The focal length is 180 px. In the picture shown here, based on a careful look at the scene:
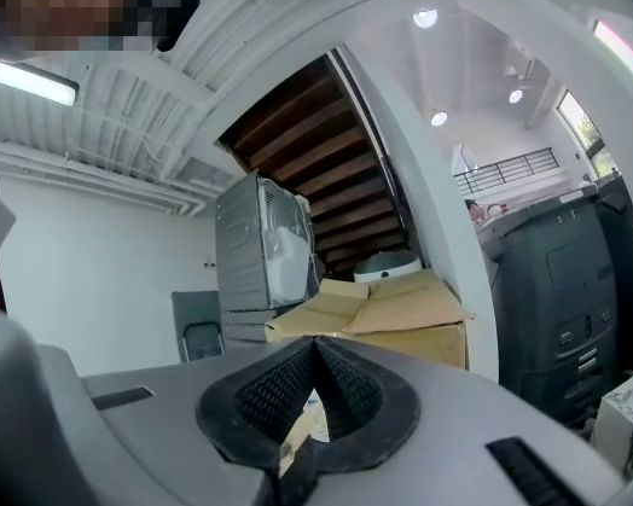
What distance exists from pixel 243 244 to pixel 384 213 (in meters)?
1.550

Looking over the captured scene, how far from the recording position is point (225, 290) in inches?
43.06

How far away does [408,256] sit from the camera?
1221mm

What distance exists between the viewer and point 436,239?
0.660 m

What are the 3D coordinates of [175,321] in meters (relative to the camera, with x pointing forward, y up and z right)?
(1.699, -0.783, -1.565)

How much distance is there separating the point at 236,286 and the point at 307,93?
4.967ft

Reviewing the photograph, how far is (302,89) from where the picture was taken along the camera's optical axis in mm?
1146

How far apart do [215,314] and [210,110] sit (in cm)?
223.1

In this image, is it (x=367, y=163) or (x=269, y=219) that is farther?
(x=367, y=163)

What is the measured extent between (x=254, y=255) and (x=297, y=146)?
116.6 centimetres

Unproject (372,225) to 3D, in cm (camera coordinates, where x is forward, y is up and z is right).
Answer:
(213.6, 33.5, 68.2)

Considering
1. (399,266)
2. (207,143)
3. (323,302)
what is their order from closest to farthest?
(323,302), (399,266), (207,143)

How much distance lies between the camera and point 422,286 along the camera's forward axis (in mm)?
553

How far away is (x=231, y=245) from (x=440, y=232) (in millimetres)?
1098

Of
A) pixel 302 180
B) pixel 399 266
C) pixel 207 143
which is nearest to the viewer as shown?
pixel 399 266

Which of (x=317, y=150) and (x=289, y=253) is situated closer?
(x=289, y=253)

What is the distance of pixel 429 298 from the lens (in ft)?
1.396

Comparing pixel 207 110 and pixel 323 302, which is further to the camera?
pixel 207 110

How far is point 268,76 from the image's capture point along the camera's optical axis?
940 mm

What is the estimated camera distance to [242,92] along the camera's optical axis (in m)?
1.012

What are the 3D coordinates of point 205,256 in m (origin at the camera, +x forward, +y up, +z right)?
(2.410, -0.065, -1.589)

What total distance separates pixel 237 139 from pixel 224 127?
0.824 ft

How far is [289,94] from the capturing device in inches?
47.39
